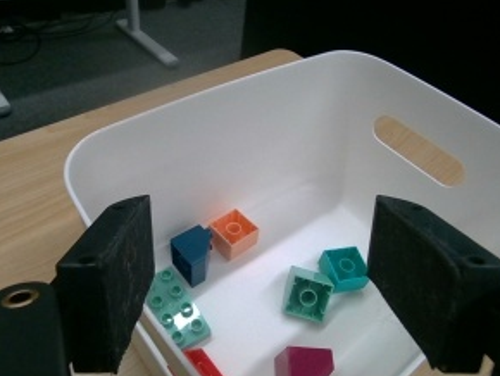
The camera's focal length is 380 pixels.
Suppose the dark blue brick at <193, 250> stays put and the mint square gets nudged toward it. Seen from the camera, does the mint square slide left or right? Return JSON.

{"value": "left"}

Going left to right through the image, is the mint square the first of the mint square and the dark blue brick at <193, 250> you would count? Return JSON.

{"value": "no"}

